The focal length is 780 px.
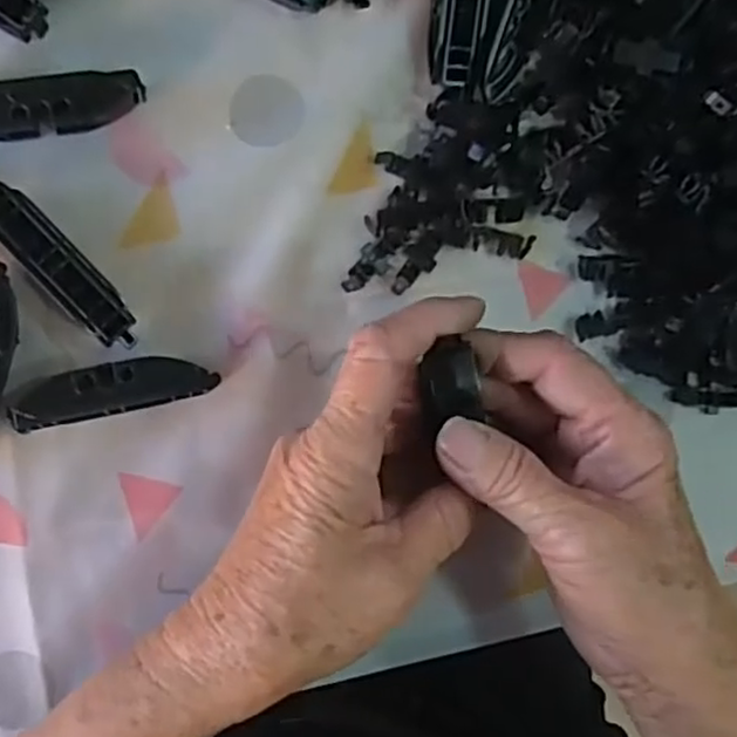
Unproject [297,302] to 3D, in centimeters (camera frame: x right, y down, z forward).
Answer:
(-3.2, -2.8, 32.9)

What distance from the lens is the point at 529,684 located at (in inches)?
16.18

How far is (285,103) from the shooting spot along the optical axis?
0.328 m

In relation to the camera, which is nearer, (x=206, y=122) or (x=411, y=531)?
(x=411, y=531)

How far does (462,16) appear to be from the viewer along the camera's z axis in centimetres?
33.1

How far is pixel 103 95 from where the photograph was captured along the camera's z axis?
0.979ft

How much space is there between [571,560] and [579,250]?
0.156m

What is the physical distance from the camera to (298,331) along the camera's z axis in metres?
0.328

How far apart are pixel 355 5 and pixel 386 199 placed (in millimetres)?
83

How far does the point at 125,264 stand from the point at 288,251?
0.221 ft

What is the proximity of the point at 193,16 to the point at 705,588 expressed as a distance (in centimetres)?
28.6

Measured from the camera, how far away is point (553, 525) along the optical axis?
0.255 m

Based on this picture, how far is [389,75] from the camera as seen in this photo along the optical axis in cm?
33.8

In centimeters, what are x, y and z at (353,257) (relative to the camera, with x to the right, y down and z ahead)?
(-0.9, -4.7, 33.5)

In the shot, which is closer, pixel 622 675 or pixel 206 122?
pixel 622 675

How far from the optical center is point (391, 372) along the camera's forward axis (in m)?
0.252

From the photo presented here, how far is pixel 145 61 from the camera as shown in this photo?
12.49 inches

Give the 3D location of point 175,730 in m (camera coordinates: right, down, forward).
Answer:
(-0.061, 0.113, 0.237)

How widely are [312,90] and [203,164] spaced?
55 mm

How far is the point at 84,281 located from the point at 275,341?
0.081m

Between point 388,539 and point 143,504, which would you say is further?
point 143,504
